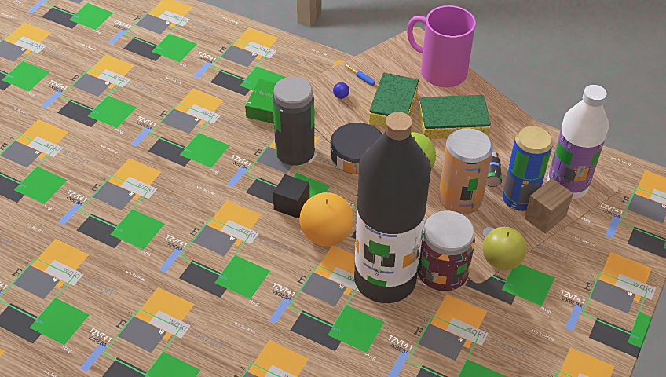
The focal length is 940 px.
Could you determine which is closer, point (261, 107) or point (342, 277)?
point (342, 277)

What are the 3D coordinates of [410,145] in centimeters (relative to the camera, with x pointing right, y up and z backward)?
(9.1, 5.0, -109.9)

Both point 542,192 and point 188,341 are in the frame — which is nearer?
point 188,341

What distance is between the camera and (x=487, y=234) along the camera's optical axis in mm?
1366

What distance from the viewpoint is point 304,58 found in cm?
161.7

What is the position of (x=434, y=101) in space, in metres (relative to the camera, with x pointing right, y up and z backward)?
(0.163, 0.139, -1.504)

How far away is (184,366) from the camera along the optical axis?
1224mm

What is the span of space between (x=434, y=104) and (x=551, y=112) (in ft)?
4.51

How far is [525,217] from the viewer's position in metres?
1.39

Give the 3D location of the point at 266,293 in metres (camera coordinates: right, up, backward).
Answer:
(-0.092, -0.145, -1.300)

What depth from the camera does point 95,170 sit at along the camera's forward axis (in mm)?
1446

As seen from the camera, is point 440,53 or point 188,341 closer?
point 188,341

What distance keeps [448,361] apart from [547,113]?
5.519 feet

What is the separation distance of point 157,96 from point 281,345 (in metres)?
0.52

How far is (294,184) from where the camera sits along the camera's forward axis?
1377 millimetres

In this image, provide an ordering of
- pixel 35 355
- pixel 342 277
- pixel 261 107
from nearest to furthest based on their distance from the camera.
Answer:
pixel 35 355 < pixel 342 277 < pixel 261 107

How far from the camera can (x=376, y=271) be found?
1.24 meters

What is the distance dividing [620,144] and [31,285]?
6.190 feet

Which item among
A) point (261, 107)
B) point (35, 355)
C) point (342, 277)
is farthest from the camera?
point (261, 107)

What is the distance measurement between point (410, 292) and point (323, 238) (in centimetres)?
14.2

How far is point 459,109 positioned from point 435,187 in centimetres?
14.7

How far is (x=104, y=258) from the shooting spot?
1336 millimetres

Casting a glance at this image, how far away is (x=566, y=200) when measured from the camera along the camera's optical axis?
53.09 inches
